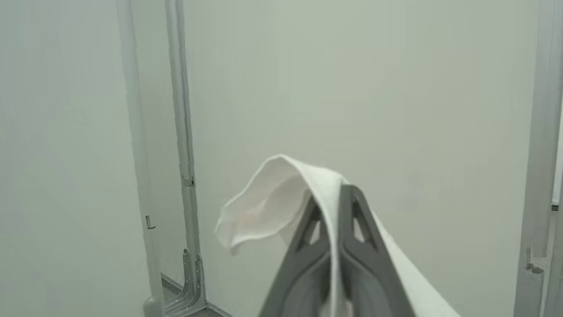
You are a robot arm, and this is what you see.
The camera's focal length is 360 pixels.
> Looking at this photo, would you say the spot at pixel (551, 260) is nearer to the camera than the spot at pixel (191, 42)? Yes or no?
yes
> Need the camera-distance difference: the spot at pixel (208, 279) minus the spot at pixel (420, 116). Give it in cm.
61.0 cm
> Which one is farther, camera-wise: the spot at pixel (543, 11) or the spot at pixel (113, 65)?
the spot at pixel (113, 65)
